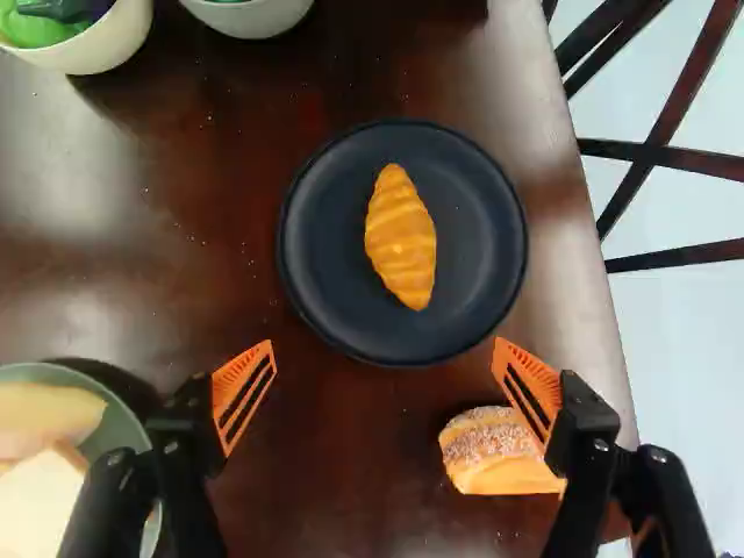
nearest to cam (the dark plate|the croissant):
croissant
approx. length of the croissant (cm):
13.2
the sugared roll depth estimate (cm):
23.8
